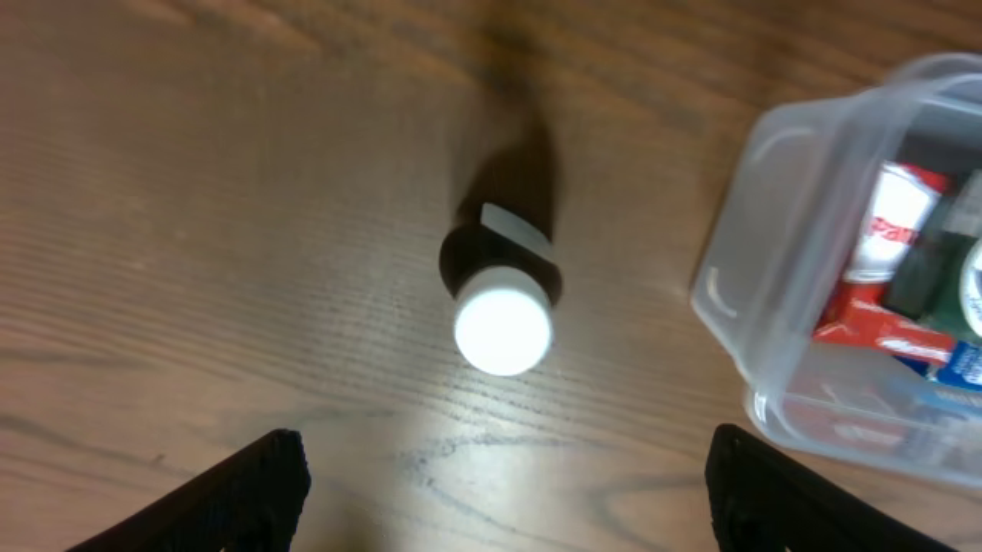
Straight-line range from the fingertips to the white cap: 6 cm.
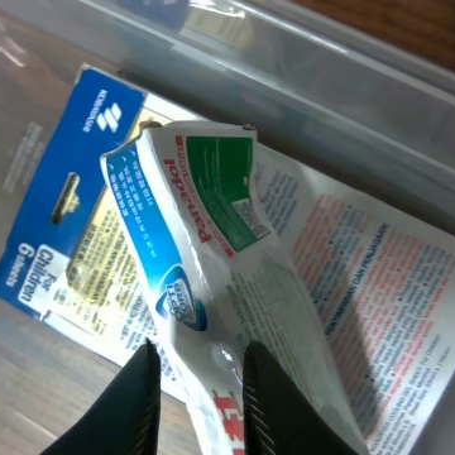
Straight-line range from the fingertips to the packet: 2 cm.
